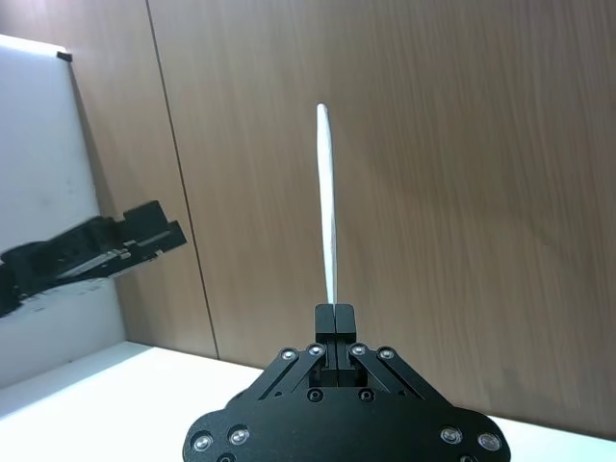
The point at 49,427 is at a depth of 47.0 centimetres.
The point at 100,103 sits 68.7 centimetres from the camera.
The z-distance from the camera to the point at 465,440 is 9.6 centimetres.
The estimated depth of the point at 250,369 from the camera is 54.4 centimetres.
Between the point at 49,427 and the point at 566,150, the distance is 62.5 centimetres.
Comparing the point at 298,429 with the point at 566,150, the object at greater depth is the point at 566,150.
